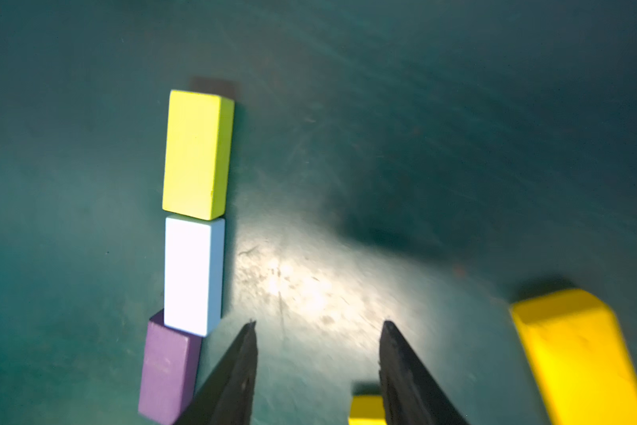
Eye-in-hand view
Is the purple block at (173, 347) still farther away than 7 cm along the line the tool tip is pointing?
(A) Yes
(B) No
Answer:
B
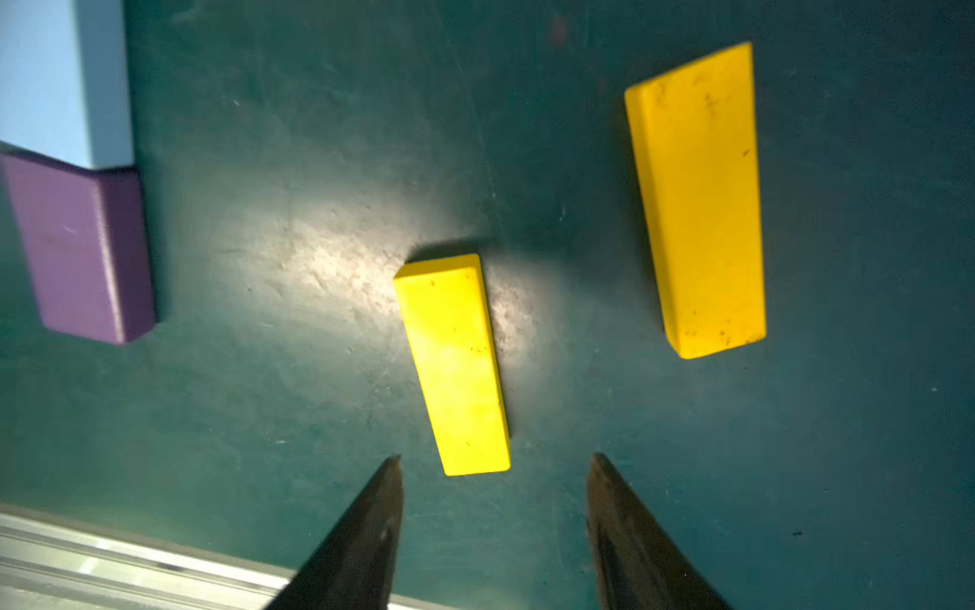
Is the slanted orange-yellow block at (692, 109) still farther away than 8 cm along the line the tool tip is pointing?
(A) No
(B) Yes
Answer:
A
